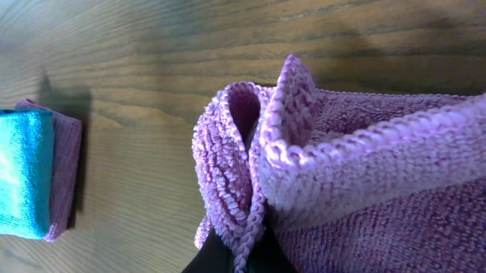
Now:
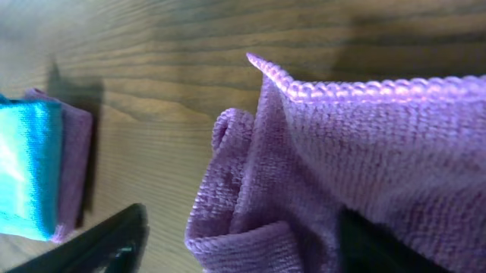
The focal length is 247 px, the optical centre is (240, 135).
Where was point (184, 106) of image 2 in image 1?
[163, 111]
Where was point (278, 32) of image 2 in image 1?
[238, 47]
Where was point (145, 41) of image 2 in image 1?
[128, 54]
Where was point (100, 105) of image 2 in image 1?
[89, 112]
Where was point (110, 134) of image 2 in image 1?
[98, 139]
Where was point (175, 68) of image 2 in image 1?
[154, 78]
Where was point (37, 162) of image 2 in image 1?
[30, 166]
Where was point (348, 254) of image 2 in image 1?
on the gripper
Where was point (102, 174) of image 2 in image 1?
[92, 175]
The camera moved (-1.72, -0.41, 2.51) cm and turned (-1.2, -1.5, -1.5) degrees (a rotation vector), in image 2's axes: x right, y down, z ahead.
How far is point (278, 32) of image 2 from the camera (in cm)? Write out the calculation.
Match in image 1: (238, 47)
Lens distortion: small
With the camera's turn undone = (238, 47) rotated by (1.2, 1.5, 1.5) degrees = (247, 41)
Parallax in x = 247 - 278 = -31 px
Pixels from centre = 247 - 240 = 7 px
Depth = (focal length * move right - pixels from centre * move ahead) / parallax = (247 * (-1.72) - 7 * 2.51) / (-31) = (-424.84 - 17.57) / (-31) = -442.41 / (-31) = 14.3 cm
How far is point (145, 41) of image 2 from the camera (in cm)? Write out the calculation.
Match in image 1: (128, 54)
Lens distortion: small
With the camera's turn undone = (128, 54) rotated by (1.2, 1.5, 1.5) degrees = (137, 46)
Parallax in x = 137 - 145 = -8 px, too small to triangulate
Depth: about 21.4 cm
